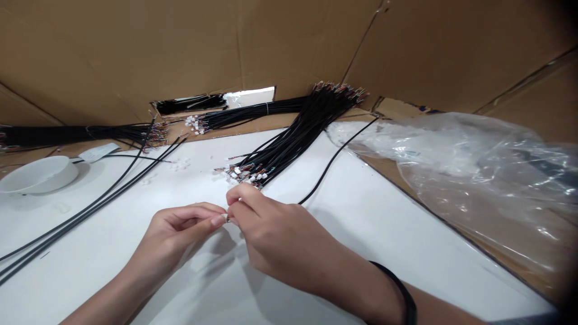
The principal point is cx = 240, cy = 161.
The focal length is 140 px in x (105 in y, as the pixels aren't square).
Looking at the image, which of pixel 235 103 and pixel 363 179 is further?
pixel 235 103

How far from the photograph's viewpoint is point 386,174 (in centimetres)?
26.6

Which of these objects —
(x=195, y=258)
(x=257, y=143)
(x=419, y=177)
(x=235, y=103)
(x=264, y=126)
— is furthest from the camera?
(x=235, y=103)

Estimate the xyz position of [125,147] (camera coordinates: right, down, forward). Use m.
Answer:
(-0.325, -0.054, 0.404)

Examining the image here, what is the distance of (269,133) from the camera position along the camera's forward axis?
40.0 centimetres

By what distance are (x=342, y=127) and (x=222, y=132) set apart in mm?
317

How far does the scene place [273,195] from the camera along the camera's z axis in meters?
0.256

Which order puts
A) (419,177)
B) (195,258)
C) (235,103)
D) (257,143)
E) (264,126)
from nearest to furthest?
1. (195,258)
2. (419,177)
3. (257,143)
4. (264,126)
5. (235,103)

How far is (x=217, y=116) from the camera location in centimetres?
43.1

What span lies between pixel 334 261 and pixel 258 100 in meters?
0.674

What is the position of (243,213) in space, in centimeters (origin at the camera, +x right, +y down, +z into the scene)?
(0.2, 6.2, 12.8)

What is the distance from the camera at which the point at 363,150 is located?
0.303 metres

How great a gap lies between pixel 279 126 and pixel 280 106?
100mm

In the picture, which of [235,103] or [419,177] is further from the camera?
[235,103]

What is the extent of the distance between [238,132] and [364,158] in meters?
0.308

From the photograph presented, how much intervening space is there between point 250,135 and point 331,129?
0.210m

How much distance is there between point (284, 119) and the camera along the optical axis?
1.472 feet

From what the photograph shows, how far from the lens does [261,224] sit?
0.112 meters

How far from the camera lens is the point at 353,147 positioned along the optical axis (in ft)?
1.024

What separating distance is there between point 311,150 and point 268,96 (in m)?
0.470

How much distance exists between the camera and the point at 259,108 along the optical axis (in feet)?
1.458

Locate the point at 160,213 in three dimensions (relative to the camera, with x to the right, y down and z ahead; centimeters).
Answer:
(-9.2, 7.8, 16.4)

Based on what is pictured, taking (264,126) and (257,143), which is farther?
(264,126)
